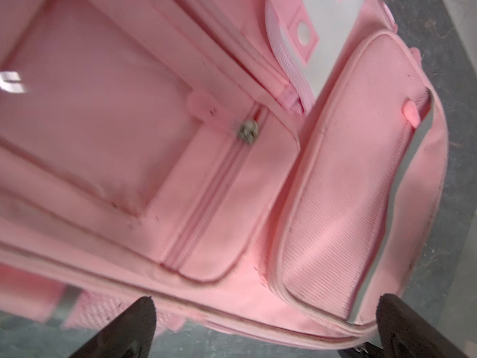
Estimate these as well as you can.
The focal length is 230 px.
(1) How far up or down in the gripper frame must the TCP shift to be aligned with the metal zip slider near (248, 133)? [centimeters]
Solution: up 5.1 centimeters
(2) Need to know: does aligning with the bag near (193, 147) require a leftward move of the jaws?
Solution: yep
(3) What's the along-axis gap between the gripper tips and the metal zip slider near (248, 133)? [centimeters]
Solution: 7.0 centimeters
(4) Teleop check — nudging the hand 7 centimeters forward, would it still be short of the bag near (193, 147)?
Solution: nope
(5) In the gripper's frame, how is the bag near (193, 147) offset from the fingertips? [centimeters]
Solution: left 3.7 centimeters; up 4.8 centimeters; forward 5.4 centimeters
